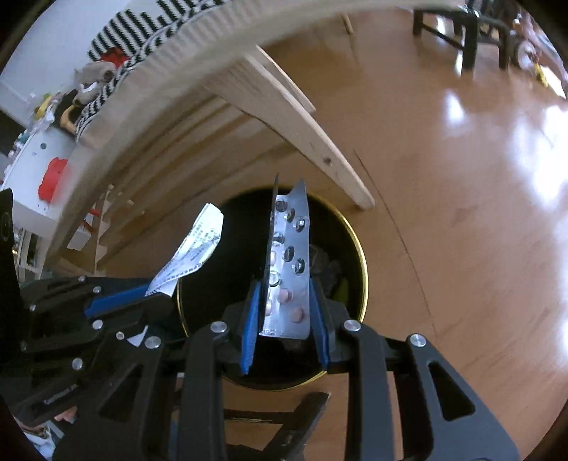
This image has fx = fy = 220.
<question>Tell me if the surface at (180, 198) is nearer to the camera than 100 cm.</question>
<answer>Yes</answer>
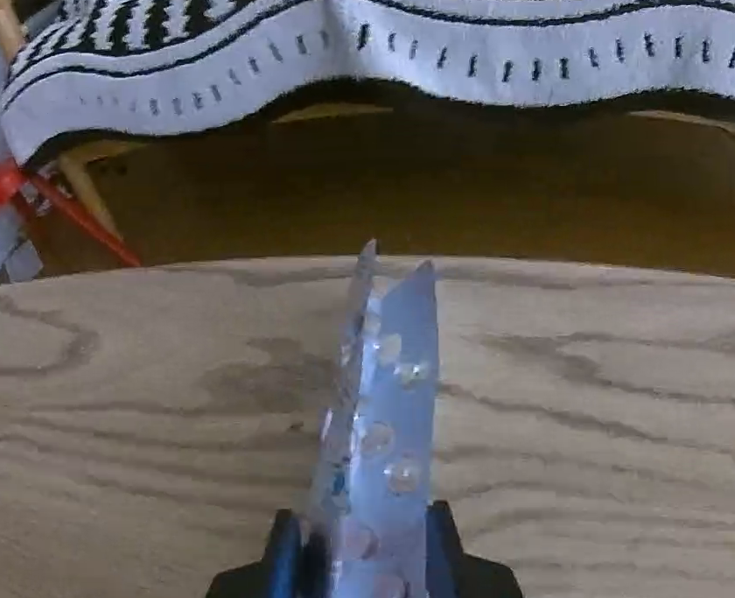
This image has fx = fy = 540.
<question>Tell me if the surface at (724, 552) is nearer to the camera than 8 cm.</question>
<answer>No</answer>
